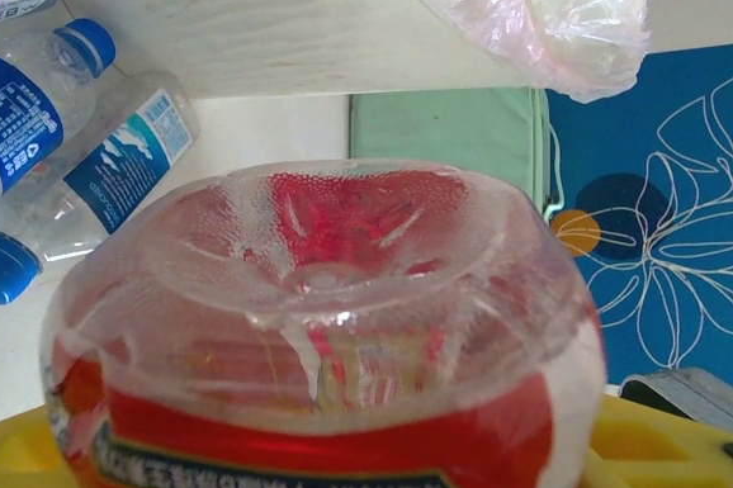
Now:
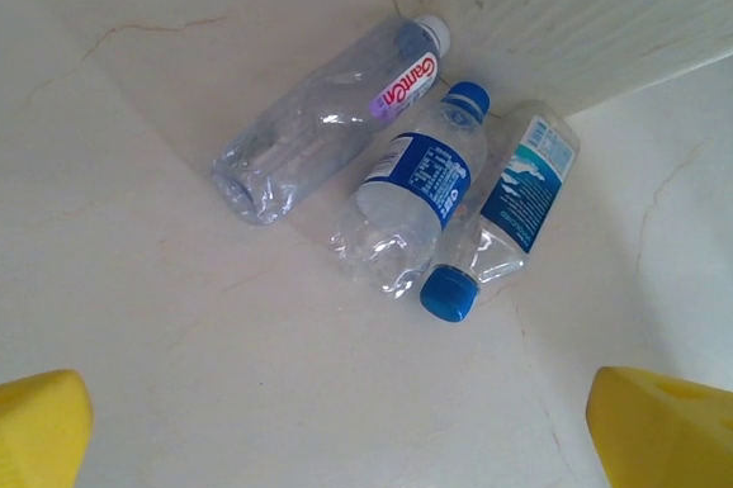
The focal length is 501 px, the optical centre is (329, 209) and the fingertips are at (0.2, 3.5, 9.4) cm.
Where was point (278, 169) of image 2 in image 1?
out of view
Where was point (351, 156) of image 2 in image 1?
out of view
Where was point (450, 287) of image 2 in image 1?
[0, 261]
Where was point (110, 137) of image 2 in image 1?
out of view
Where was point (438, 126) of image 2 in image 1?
[34, 59]
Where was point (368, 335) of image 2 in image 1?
out of view
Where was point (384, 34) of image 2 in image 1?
out of view
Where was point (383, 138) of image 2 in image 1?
out of view
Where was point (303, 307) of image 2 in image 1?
out of view
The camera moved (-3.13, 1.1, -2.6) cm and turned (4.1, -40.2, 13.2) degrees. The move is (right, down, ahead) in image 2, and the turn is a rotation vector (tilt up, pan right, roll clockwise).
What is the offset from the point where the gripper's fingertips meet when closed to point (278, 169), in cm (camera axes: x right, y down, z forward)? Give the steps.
In image 1: out of view, so can't triangulate
Depth ≈ 26.3 cm
Right of the camera = (x - centre x) · depth / focal length = (278 - 329) · 26.3 / 501 = -2.7 cm
Down from the camera = (y - centre y) · depth / focal length = (169 - 209) · 26.3 / 501 = -2.1 cm
From the fingertips = (right, down, depth) - fingertips = (-2.7, -2.1, 26.3) - (0.2, 3.5, 9.4) = (-2.9, -5.6, 16.9) cm
Between the fingers? no
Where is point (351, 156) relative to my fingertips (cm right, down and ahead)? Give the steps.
In image 1: out of view, so can't triangulate
Depth ≈ 28.7 cm
Right of the camera = (x - centre x) · depth / focal length = (351 - 329) · 28.7 / 501 = 1.3 cm
Down from the camera = (y - centre y) · depth / focal length = (156 - 209) · 28.7 / 501 = -3.0 cm
From the fingertips = (right, down, depth) - fingertips = (1.3, -3.0, 28.7) - (0.2, 3.5, 9.4) = (1.1, -6.5, 19.3) cm
Between the fingers? no
